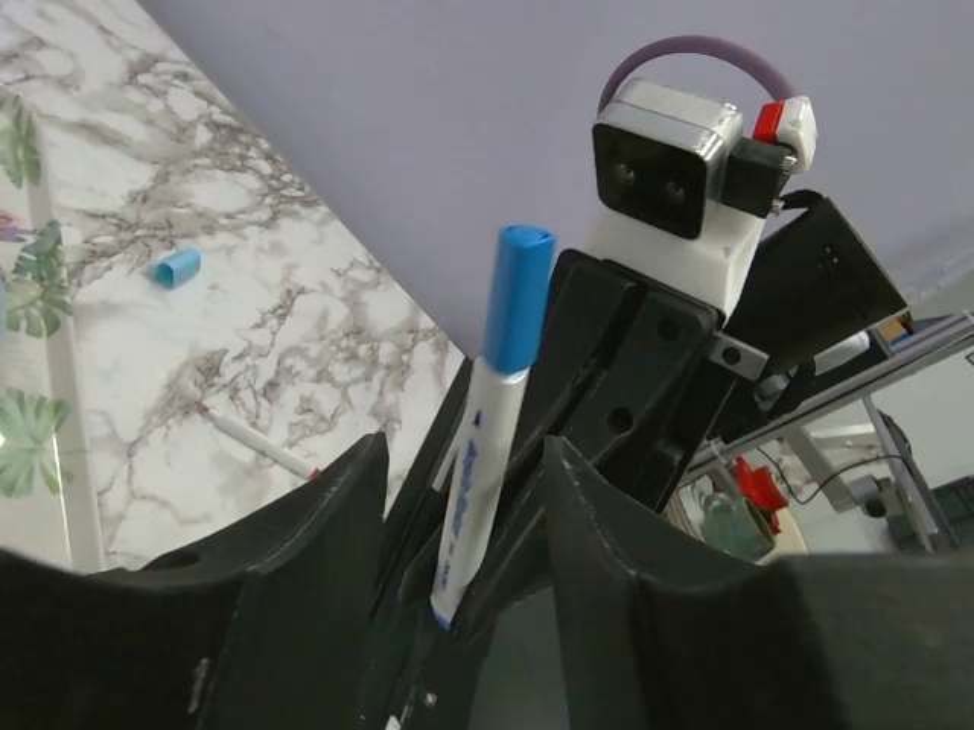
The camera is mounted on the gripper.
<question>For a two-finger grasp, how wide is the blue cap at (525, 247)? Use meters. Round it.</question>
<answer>0.01m</answer>
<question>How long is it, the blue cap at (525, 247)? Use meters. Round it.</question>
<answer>0.03m</answer>
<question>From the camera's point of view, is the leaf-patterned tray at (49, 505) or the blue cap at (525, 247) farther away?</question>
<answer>the leaf-patterned tray</answer>
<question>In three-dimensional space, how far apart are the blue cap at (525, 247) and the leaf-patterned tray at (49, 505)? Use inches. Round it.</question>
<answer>15in</answer>
